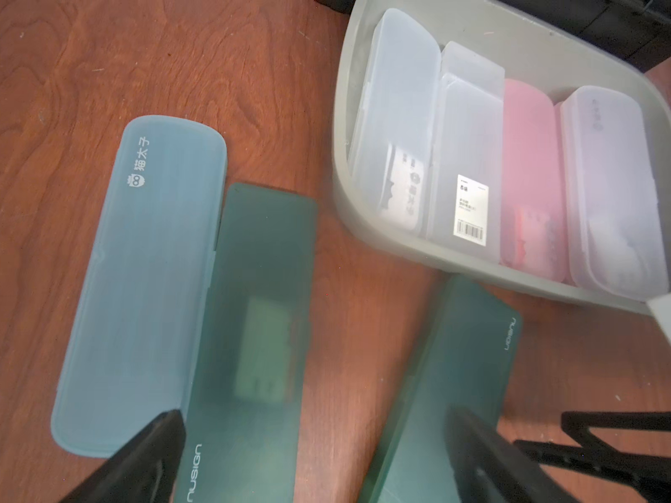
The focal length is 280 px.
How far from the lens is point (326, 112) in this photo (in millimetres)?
275

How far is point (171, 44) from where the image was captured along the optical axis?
248mm

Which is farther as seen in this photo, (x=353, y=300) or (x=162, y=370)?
(x=353, y=300)

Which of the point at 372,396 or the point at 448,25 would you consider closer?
the point at 372,396

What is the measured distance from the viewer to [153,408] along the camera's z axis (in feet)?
0.531

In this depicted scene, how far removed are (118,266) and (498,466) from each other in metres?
0.214

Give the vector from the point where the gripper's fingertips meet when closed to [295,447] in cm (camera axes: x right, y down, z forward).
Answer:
(-1.9, 6.1, 7.8)

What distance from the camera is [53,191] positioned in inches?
7.51

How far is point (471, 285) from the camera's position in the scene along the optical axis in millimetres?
245

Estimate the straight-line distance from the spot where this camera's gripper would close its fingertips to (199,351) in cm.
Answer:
11.3

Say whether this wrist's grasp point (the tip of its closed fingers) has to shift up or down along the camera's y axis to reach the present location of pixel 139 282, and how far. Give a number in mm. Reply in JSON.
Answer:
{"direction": "up", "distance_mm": 33}

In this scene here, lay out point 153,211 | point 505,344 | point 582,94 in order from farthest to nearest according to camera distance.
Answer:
point 582,94, point 505,344, point 153,211

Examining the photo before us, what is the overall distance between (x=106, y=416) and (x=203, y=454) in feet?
0.199

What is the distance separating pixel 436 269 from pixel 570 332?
0.150 meters

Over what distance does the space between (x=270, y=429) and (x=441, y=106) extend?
294 millimetres

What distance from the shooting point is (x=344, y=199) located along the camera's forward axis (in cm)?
19.1

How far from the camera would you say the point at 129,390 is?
6.33 inches

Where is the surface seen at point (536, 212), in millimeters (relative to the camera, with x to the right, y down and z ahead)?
(192, -34, 285)

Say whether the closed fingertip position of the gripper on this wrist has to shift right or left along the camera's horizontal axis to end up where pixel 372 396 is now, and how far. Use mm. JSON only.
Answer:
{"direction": "right", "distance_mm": 34}

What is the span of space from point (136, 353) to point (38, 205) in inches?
4.98

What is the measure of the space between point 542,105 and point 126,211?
418 millimetres

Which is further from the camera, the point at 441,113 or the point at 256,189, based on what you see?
the point at 441,113

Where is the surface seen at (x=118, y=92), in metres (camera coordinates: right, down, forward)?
(-0.179, -0.122, 0.223)

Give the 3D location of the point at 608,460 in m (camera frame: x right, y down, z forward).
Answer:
(0.150, 0.108, 0.163)

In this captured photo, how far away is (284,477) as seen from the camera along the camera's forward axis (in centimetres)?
16.5

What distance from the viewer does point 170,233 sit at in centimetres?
19.0

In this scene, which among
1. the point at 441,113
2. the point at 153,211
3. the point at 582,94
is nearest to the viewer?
the point at 153,211
